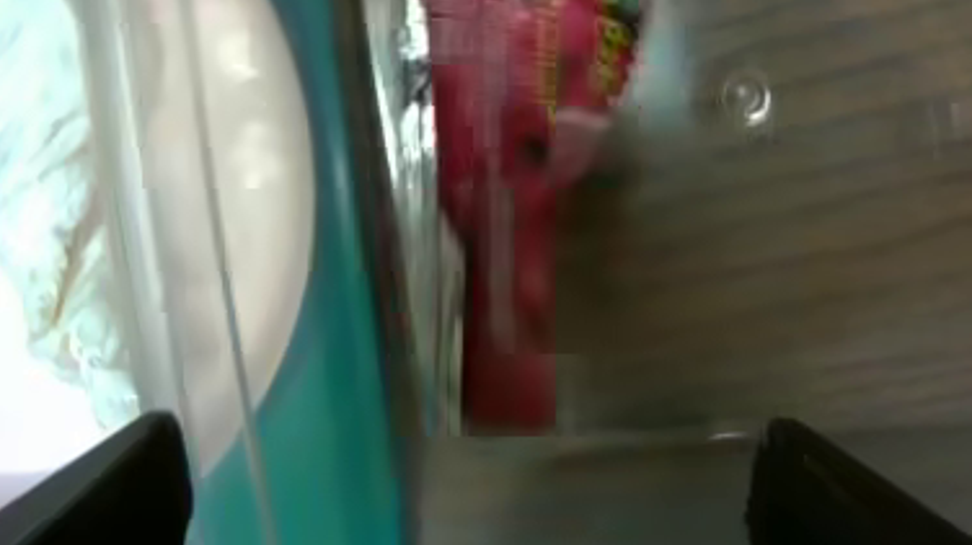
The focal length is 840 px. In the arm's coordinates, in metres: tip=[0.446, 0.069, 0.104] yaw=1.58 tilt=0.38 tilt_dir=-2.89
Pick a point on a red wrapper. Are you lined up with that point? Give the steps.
Red wrapper: pixel (538, 81)
Where the gripper would land: (503, 293)
Error right in the image ≈ 0.006 m
Error up in the image ≈ 0.045 m
Image right, in the arm's axes = (cos(yaw), sin(yaw)) = (cos(1.58), sin(1.58)) = (-0.009, 1.000)
Image up, in the arm's axes = (-sin(yaw), cos(yaw)) = (-1.000, -0.009)
Move = error right × image right + error up × image up = 0.006 × (-0.009, 1.000) + 0.045 × (-1.000, -0.009) = (-0.045, 0.006) m
Goal = tip + move = (0.446, 0.069) + (-0.045, 0.006) = (0.401, 0.075) m
Distance to move = √((-0.045)² + 0.006²) = 0.045 m
Lined up (within 0.02 m)? 0.045 ≥ 0.02, so no
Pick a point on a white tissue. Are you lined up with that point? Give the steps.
White tissue: pixel (63, 197)
Where the gripper would land: (503, 293)
Error right in the image ≈ -0.107 m
Error up in the image ≈ 0.018 m
Image right, in the arm's axes = (cos(yaw), sin(yaw)) = (cos(1.58), sin(1.58)) = (-0.009, 1.000)
Image up, in the arm's axes = (-sin(yaw), cos(yaw)) = (-1.000, -0.009)
Move = error right × image right + error up × image up = -0.107 × (-0.009, 1.000) + 0.018 × (-1.000, -0.009) = (-0.017, -0.107) m
Goal = tip + move = (0.446, 0.069) + (-0.017, -0.107) = (0.429, -0.038) m
Distance to move = √((-0.017)² + (-0.107)²) = 0.108 m
Lined up (within 0.02 m)? 0.108 ≥ 0.02, so no
